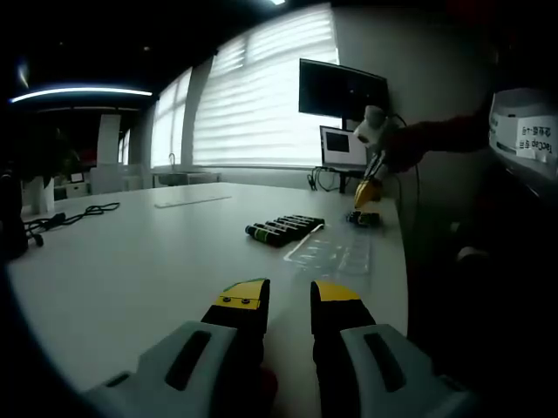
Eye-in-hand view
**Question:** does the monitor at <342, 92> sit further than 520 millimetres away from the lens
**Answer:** yes

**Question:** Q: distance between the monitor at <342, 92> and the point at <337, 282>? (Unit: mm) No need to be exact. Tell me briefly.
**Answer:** 1166 millimetres

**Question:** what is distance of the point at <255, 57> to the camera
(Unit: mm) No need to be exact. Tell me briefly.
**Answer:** 1562 millimetres.

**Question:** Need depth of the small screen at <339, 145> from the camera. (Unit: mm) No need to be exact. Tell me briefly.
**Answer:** Approximately 1044 millimetres.

